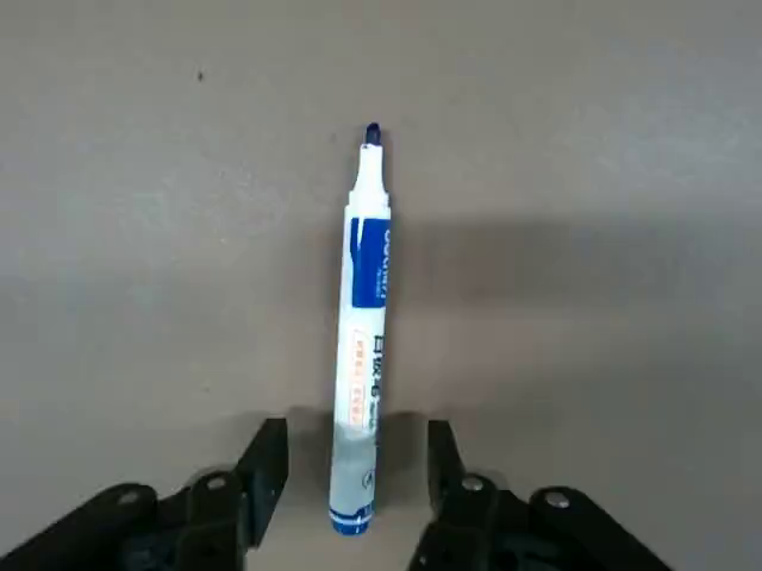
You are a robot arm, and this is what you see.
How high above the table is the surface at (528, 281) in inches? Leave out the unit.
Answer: 0.0
